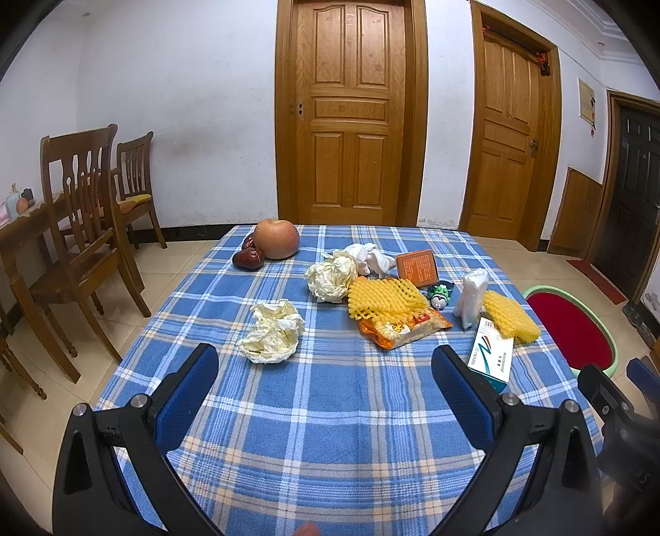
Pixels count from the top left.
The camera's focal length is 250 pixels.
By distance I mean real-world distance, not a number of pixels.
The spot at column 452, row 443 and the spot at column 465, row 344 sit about 126 mm from each other.
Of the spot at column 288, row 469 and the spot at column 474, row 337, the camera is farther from the spot at column 474, row 337.
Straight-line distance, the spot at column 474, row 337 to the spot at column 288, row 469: 245 mm.
